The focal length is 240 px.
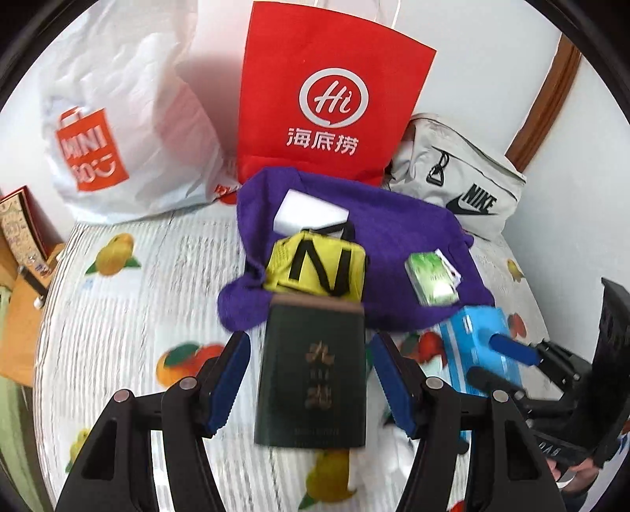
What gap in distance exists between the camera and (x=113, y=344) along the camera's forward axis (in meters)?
0.178

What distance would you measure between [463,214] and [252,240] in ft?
1.256

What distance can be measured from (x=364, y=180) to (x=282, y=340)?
0.941 ft

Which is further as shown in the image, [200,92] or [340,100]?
[200,92]

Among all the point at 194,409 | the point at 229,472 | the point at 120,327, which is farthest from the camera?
the point at 120,327

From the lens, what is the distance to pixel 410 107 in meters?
0.248

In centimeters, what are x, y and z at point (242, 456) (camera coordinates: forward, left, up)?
(16.0, 6.0, -16.0)

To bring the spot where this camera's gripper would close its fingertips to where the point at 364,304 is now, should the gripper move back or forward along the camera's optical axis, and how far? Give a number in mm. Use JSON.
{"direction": "forward", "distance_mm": 100}

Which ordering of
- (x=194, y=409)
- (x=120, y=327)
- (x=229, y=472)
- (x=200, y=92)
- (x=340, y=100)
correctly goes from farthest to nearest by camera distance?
(x=200, y=92) > (x=340, y=100) > (x=120, y=327) > (x=229, y=472) > (x=194, y=409)

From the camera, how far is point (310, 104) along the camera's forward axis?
243mm

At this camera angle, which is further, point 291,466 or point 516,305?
point 516,305

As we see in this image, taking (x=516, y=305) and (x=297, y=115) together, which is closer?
(x=297, y=115)

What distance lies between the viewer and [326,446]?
0.132 metres

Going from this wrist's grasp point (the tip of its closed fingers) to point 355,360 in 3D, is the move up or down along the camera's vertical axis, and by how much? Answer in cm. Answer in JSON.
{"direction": "down", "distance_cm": 3.0}

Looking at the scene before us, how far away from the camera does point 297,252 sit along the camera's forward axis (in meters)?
0.256

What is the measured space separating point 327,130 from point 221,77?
0.198 m

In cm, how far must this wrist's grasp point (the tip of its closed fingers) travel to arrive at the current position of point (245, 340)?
3.7

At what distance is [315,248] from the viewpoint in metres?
0.264

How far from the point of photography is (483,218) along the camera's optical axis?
38.7 cm

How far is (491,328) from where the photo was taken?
0.223 m

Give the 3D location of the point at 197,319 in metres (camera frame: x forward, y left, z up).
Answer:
(0.220, 0.114, -0.046)

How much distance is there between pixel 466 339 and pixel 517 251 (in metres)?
0.565

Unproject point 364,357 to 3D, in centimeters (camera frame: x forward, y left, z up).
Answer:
(17.6, -4.1, -6.5)

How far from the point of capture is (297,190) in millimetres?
327

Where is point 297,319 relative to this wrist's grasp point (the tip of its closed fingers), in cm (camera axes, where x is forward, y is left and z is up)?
(4.8, 1.0, 0.0)

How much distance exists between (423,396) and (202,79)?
0.442 meters

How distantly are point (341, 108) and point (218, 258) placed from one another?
9.39 inches
